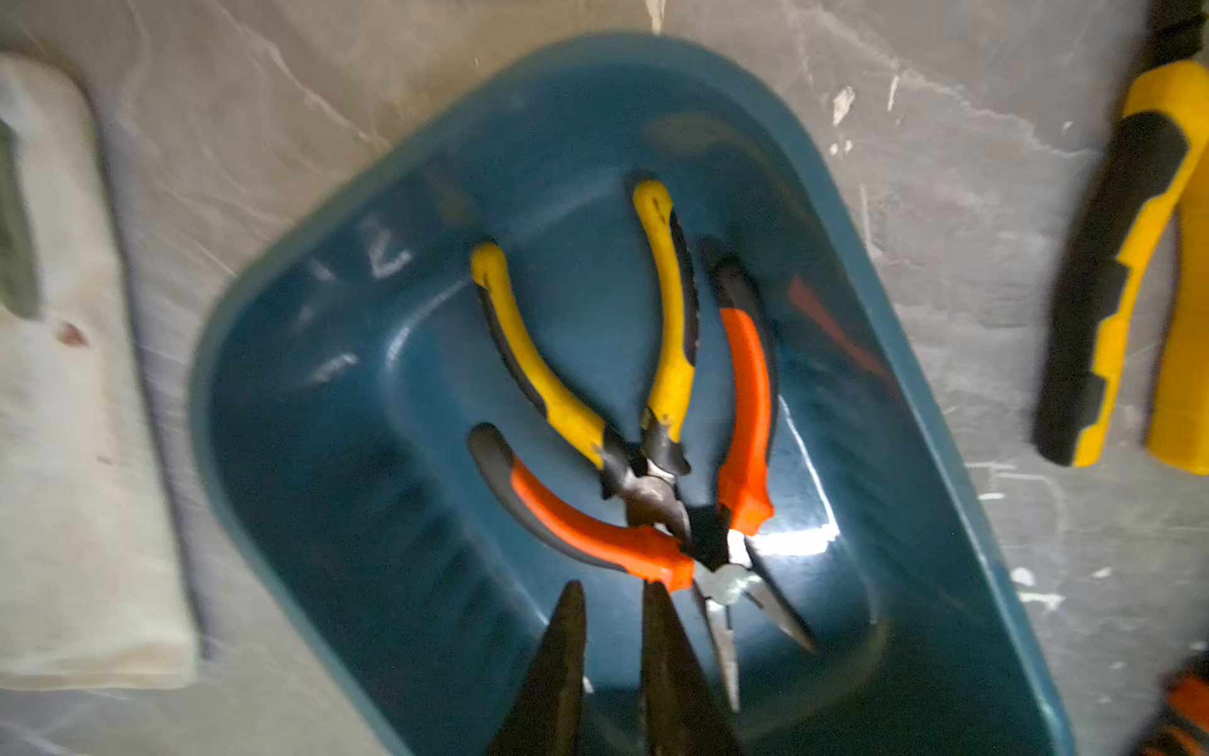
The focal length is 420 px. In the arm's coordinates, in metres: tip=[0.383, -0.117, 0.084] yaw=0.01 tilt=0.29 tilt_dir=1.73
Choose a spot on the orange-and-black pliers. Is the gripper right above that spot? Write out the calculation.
Orange-and-black pliers: pixel (648, 552)
Going straight down, the gripper lands at: (615, 479)
Gap right in the image ≈ 0.012 m
Gap up in the image ≈ -0.018 m
Image right, in the arm's axes = (cos(yaw), sin(yaw)) = (cos(0.01), sin(0.01)) = (1.000, 0.010)
Image up, in the arm's axes = (-sin(yaw), cos(yaw)) = (-0.010, 1.000)
Move = gap right × image right + gap up × image up = 0.012 × (1.000, 0.010) + (-0.018) × (-0.010, 1.000) = (0.012, -0.018) m
Goal = tip + move = (0.383, -0.117) + (0.012, -0.018) = (0.395, -0.135) m
Length of the move = √(0.012² + (-0.018)²) = 0.022 m
Lined up (within 0.02 m)? 0.022 ≥ 0.02, so no
